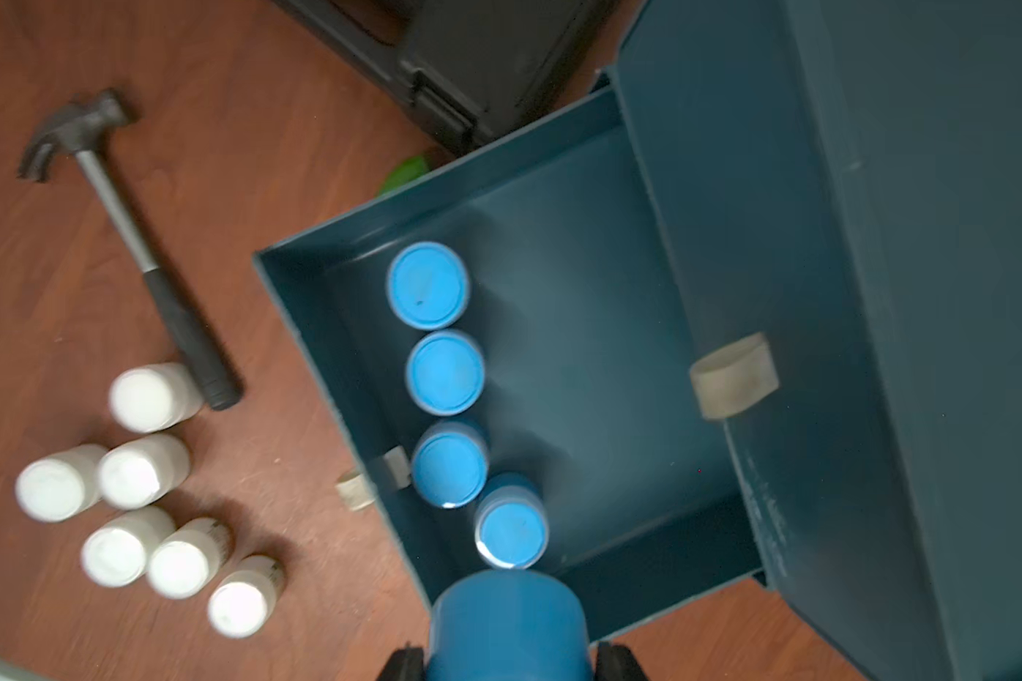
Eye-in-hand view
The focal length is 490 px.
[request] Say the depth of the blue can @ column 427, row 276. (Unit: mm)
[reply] 200 mm
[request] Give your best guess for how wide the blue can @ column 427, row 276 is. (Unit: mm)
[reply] 34 mm
